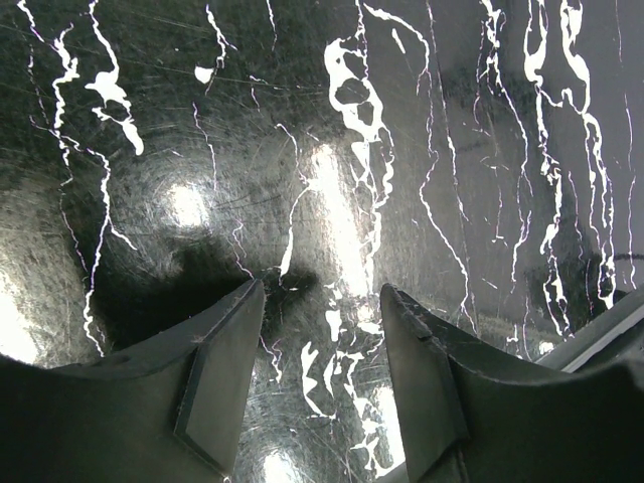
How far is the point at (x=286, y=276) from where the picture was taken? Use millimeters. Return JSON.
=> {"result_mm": 159}
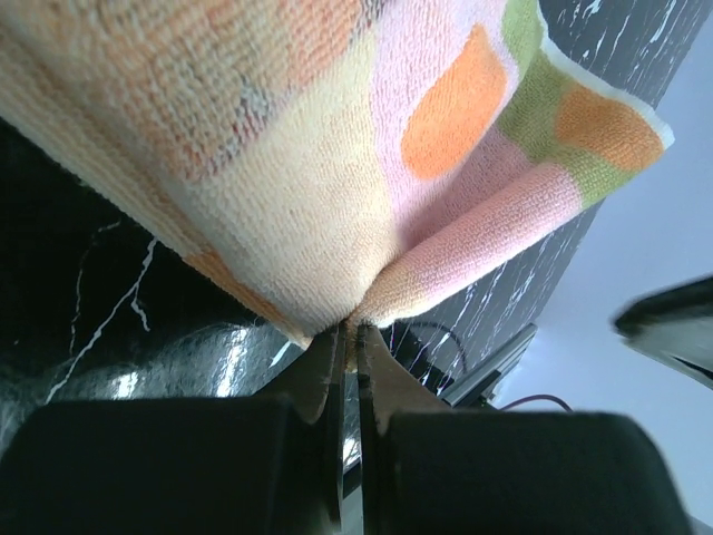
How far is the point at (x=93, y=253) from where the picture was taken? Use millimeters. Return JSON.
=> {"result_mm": 80}
